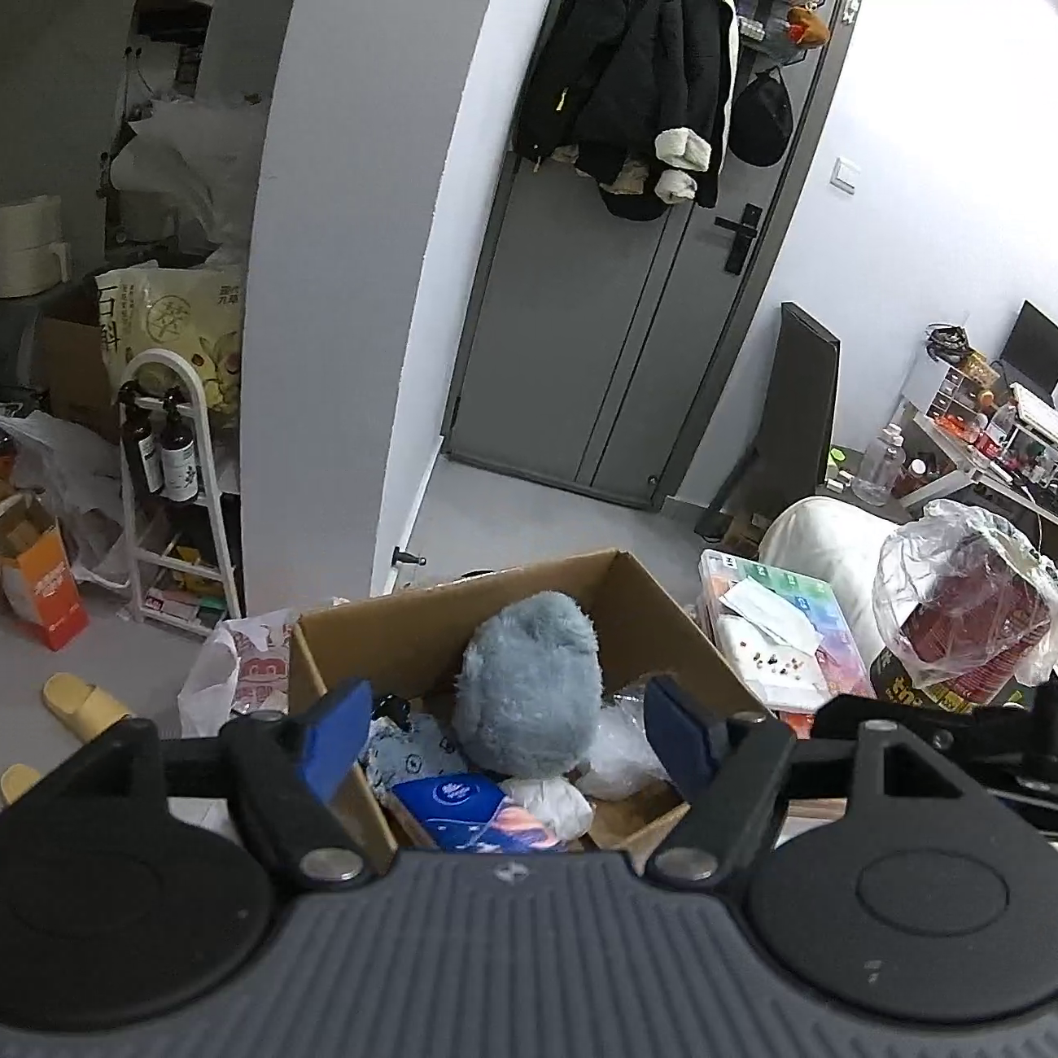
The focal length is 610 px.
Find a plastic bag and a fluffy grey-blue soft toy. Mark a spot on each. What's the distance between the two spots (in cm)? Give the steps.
Plastic bag: pixel (965, 596), depth ≈ 31.2 cm
Fluffy grey-blue soft toy: pixel (531, 677), depth ≈ 28.5 cm
Offset in the image plane ≈ 28.9 cm
Depth offset = 31.2 - 28.5 = 2.7 cm
Straight-line distance = √(offset in the image plane² + depth offset²) = √(28.9² + 2.7²) = 29.0 cm
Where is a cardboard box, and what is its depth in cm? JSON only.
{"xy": [404, 640], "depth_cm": 30.7}
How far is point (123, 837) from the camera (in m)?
0.06
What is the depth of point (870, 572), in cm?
112.7
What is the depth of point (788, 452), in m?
1.53
